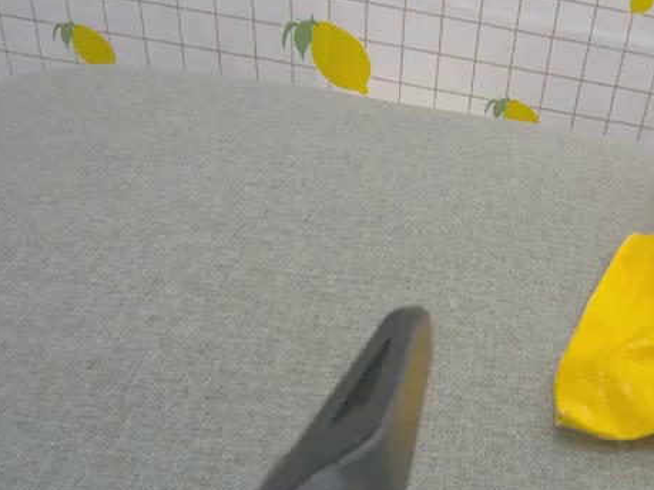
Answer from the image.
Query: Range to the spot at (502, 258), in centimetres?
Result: Around 30 centimetres
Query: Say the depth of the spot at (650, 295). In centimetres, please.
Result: Around 27 centimetres
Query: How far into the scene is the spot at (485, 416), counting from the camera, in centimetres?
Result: Around 23 centimetres
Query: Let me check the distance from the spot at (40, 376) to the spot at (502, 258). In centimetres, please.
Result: Around 17 centimetres
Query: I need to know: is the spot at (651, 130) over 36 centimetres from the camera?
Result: Yep
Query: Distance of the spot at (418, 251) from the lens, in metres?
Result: Around 0.31 metres
